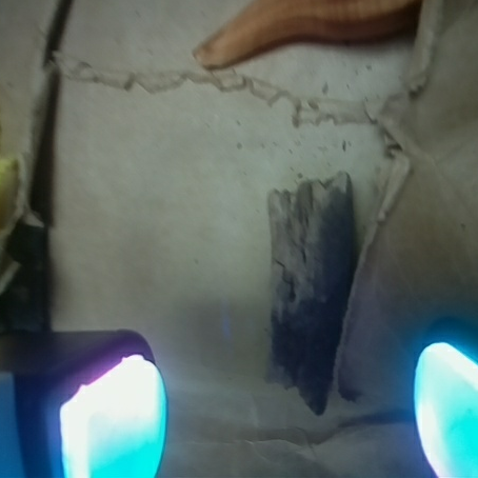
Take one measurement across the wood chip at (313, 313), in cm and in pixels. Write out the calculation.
True size ≈ 7.3 cm
Endpoints: (311, 181), (315, 414)
Apparent size = sqrt((315 - 311)^2 + (414 - 181)^2) = 233 px
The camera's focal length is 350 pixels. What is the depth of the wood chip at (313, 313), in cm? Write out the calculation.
Depth = focal length * true size / apparent size = 350 * 7.3 / 233 = 11.0 cm
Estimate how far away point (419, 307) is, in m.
0.099
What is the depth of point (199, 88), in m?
0.101
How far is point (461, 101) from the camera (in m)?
0.084
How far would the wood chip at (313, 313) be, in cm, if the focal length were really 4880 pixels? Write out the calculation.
Depth = focal length * true size / apparent size = 4880 * 7.3 / 233 = 152.9 cm
